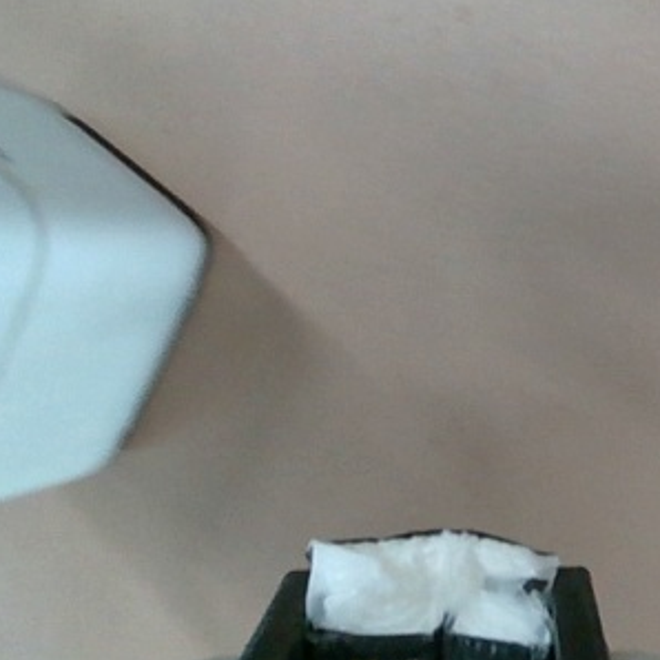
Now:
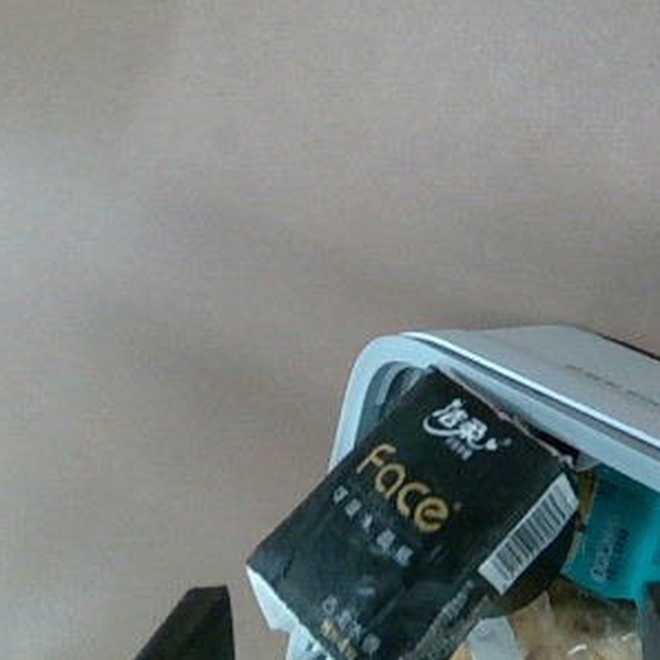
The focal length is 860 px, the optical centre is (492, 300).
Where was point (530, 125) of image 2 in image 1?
out of view
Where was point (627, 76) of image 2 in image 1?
out of view
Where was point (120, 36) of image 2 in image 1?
out of view
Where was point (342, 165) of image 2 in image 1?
out of view
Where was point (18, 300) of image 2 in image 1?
out of view
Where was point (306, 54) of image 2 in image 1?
out of view
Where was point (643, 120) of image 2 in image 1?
out of view
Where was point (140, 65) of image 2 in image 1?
out of view
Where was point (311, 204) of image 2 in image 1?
out of view
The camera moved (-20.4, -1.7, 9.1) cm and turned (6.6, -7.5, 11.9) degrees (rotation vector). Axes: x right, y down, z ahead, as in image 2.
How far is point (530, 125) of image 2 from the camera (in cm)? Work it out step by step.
Match in image 1: out of view, so can't triangulate
Estimated depth: about 37.2 cm
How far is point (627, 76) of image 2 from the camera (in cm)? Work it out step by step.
Match in image 1: out of view, so can't triangulate
Estimated depth: about 34.7 cm
